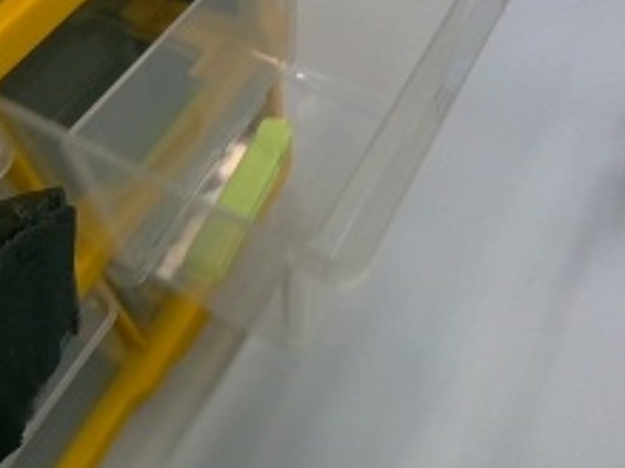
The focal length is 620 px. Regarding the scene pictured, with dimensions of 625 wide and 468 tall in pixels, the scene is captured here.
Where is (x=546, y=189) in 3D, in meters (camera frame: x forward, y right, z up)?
(0.377, 0.144, 0.027)

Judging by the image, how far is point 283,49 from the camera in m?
0.253

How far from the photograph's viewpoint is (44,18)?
0.518ft

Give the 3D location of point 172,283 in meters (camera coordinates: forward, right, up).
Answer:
(0.201, -0.045, -0.016)

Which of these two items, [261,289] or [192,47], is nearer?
[261,289]

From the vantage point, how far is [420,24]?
0.212m

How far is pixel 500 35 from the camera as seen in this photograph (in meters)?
0.444

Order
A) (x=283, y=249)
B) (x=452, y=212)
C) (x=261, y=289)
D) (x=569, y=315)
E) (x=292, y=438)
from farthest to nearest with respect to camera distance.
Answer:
(x=452, y=212)
(x=569, y=315)
(x=292, y=438)
(x=261, y=289)
(x=283, y=249)

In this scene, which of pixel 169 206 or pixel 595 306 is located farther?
pixel 595 306

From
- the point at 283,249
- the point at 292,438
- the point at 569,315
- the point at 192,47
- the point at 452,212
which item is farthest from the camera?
the point at 452,212

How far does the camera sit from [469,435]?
30.8cm

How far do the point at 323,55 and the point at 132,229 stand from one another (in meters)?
0.114

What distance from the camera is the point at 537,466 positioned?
300 mm

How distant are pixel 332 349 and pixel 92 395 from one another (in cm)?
11.9

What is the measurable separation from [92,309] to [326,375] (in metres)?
0.135

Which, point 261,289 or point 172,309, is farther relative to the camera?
point 172,309

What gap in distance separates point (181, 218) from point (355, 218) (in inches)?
1.81

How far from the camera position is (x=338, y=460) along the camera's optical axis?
0.995 ft

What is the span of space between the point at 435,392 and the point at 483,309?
0.178ft

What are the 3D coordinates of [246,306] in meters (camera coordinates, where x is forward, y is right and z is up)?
(0.186, -0.019, -0.021)

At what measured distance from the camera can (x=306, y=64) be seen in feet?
0.840

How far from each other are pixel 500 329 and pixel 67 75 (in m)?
0.249

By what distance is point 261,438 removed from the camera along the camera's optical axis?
30.9 centimetres
